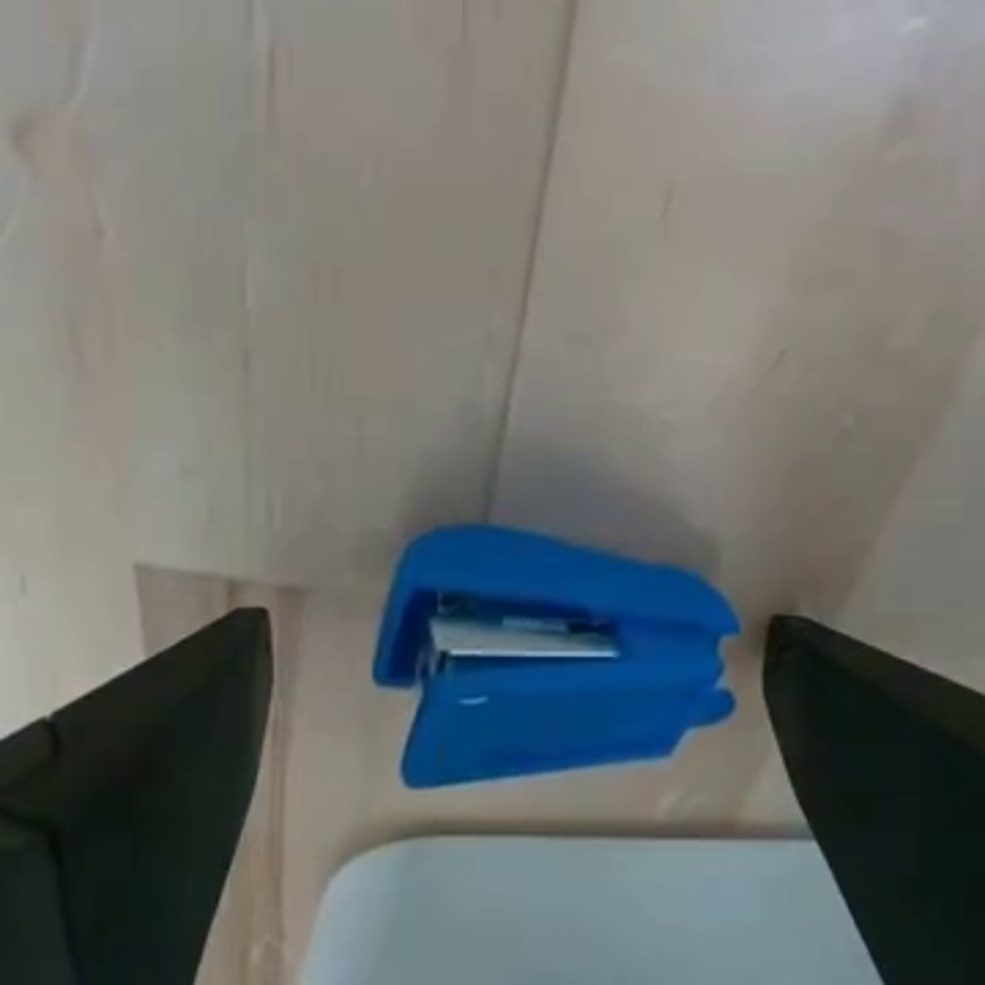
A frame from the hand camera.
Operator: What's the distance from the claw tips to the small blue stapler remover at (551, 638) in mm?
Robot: 19
